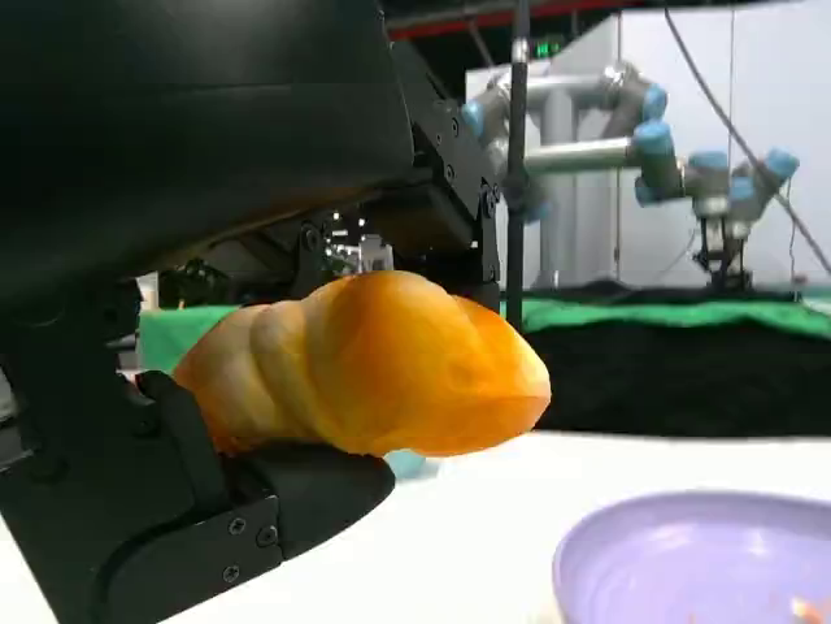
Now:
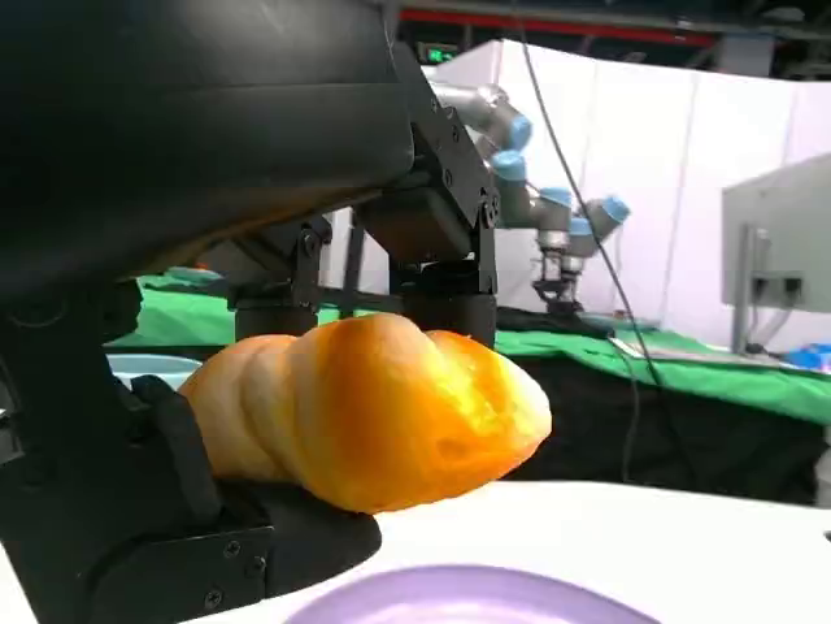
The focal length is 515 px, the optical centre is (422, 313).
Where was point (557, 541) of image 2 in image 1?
[800, 491]
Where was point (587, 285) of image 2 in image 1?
[753, 252]
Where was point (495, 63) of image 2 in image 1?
[616, 40]
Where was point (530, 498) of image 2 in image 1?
[751, 456]
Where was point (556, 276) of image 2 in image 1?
[719, 245]
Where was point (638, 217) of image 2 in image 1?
[805, 171]
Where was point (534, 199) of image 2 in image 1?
[685, 168]
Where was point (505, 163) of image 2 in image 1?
[650, 135]
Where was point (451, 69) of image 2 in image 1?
[566, 57]
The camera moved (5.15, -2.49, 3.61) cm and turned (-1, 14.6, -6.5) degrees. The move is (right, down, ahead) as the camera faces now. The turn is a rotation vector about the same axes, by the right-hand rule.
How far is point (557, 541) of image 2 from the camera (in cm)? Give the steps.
In image 1: (800, 491)
Lens distortion: small
With the camera's turn undone = (800, 491) rotated by (1, -14.6, 6.5) degrees = (607, 488)
Disparity in y = 488 - 541 = -53 px
Pixels from centre = 488 - 313 = 175 px
Depth = (focal length × move down - pixels from centre × move ahead) / disparity = (515 × (-2.49) - 175 × 3.61) / (-53) = (-1282.35 - 631.75) / (-53) = -1914.1 / (-53) = 36.1 cm
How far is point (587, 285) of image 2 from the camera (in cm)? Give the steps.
In image 1: (753, 252)
Lens distortion: small
With the camera's turn undone = (753, 252) rotated by (1, -14.6, 6.5) degrees = (596, 277)
Disparity in x = 596 - 587 = 9 px, too small to triangulate
Depth by eye ≈ 188.9 cm
